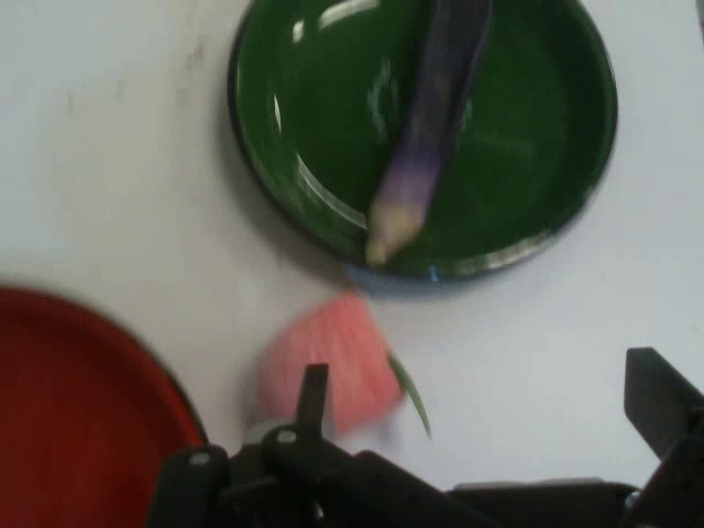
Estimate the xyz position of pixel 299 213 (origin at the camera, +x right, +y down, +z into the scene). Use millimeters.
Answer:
(-28, -26, 354)

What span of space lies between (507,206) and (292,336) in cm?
15.1

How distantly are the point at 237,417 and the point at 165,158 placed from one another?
0.153 meters

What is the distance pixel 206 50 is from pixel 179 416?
0.222 m

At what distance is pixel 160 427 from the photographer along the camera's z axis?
33.1cm

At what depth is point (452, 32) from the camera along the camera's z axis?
39.3cm

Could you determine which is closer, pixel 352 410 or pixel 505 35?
pixel 352 410

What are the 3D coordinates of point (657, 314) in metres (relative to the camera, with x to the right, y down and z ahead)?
(0.174, 0.029, 0.384)

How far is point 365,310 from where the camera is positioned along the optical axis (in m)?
0.337

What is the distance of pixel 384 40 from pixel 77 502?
0.310 m

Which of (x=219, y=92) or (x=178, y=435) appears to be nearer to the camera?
(x=178, y=435)

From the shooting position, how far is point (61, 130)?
38.5 centimetres

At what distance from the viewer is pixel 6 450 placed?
13.01 inches

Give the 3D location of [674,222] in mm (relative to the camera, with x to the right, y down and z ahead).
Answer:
(193, -24, 402)

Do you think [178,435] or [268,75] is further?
[268,75]

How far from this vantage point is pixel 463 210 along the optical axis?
0.385 meters

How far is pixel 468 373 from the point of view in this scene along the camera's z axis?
0.364 metres

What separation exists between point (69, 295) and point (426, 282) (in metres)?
0.194

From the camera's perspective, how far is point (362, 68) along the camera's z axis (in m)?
0.408

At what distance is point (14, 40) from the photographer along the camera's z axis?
399mm

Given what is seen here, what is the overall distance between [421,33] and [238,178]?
0.148 meters
